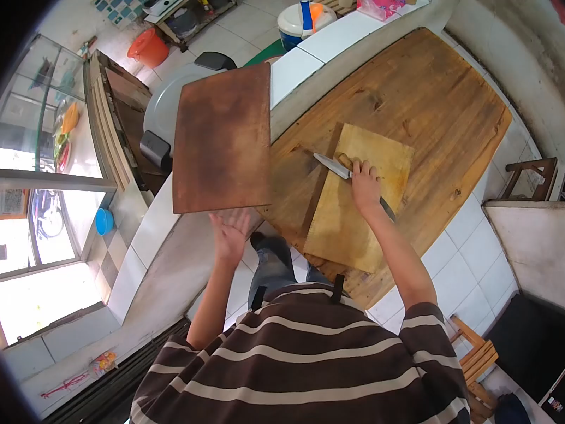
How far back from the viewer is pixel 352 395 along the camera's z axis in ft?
0.561

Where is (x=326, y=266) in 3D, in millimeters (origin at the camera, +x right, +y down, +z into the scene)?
(135, 171, 654)

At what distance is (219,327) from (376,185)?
0.516 metres

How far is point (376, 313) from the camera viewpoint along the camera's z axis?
52.86 inches

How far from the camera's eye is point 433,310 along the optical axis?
26.9 cm

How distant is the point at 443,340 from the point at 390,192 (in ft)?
1.473

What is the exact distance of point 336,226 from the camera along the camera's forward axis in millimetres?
603

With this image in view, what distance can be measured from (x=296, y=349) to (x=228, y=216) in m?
0.386

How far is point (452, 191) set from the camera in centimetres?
56.7

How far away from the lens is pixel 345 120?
0.630m

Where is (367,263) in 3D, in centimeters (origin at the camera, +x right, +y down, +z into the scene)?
(24.5, 15.0, 58.7)

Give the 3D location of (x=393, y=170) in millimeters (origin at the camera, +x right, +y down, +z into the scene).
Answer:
(321, -126, 569)

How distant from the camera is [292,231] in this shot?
2.166 feet

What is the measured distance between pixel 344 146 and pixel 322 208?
192 millimetres

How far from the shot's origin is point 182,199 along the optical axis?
0.545m

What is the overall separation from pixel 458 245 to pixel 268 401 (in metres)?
1.711

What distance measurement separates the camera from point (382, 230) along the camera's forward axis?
1.425 feet

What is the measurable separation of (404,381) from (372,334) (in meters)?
0.128
